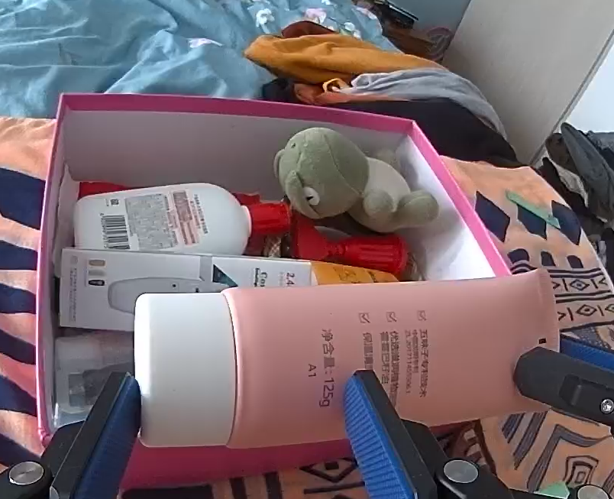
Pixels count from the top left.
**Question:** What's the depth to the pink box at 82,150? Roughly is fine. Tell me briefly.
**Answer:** The pink box at 82,150 appears at a camera distance of 32 centimetres.

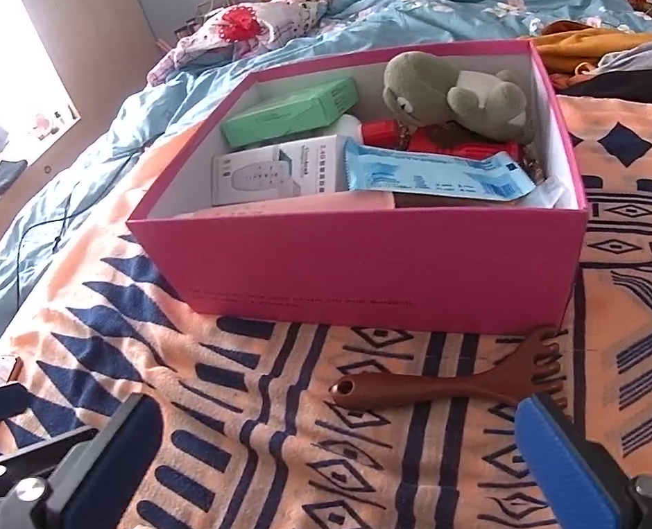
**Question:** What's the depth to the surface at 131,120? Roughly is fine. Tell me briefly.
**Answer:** The surface at 131,120 appears at a camera distance of 109 centimetres.

